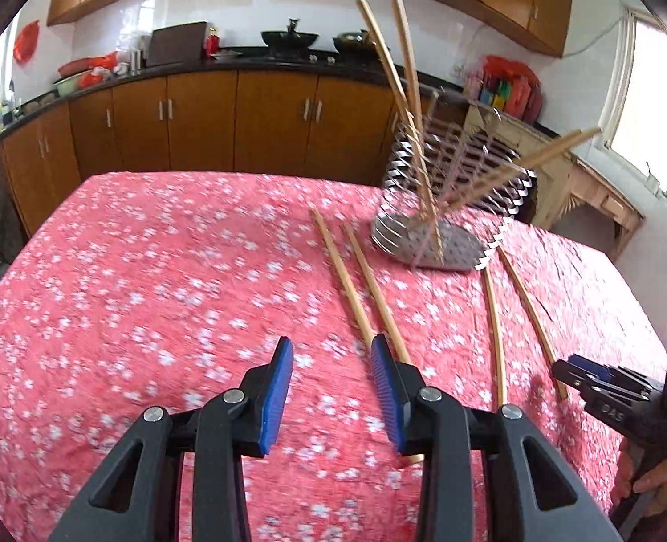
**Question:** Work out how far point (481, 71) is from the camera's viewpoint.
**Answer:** Approx. 129.9 centimeters

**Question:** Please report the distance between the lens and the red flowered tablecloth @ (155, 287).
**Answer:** Approx. 18.4 centimeters

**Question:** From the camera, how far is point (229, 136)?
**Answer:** Approx. 115.0 centimeters

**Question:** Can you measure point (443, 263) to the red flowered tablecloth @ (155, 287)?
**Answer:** Approx. 26.0 centimeters

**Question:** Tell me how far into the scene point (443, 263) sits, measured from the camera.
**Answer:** Approx. 25.7 centimeters

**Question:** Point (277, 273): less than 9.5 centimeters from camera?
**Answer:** Nope

